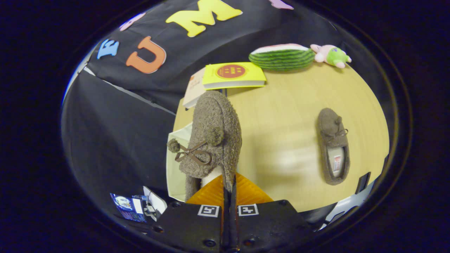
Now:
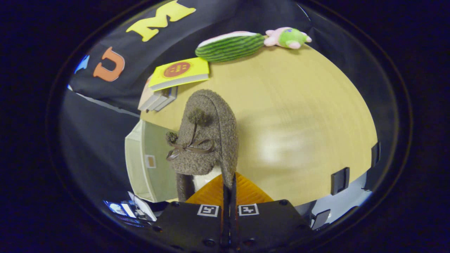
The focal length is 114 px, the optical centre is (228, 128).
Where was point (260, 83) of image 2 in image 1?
[315, 97]
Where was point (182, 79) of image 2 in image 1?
[238, 82]
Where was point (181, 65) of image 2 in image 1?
[235, 67]
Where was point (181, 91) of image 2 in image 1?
[231, 94]
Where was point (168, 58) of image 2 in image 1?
[214, 58]
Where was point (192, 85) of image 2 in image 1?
[245, 90]
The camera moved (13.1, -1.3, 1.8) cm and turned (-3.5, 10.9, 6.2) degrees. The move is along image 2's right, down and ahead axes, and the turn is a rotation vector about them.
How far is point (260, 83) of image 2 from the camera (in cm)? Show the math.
Match in image 1: (315, 97)
Lens distortion: too large to triangulate
Estimated depth ≈ 32.6 cm
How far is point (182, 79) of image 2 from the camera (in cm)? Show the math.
Match in image 1: (238, 82)
Lens distortion: too large to triangulate
Estimated depth ≈ 39.1 cm
